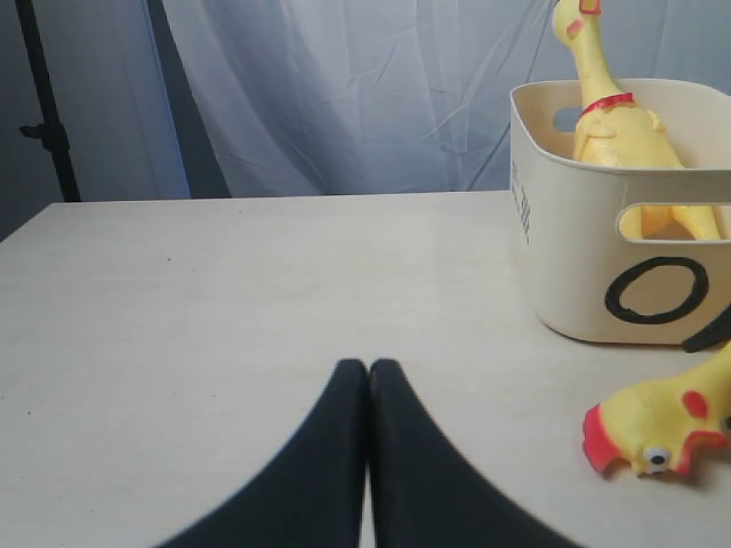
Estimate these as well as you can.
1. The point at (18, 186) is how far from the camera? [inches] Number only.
41.0
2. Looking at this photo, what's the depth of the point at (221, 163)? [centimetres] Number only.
96.6
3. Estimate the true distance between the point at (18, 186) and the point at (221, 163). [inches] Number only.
15.6
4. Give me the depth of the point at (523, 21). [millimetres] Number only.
787
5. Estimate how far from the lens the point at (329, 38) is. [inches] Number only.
32.9
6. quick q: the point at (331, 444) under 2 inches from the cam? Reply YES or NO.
NO
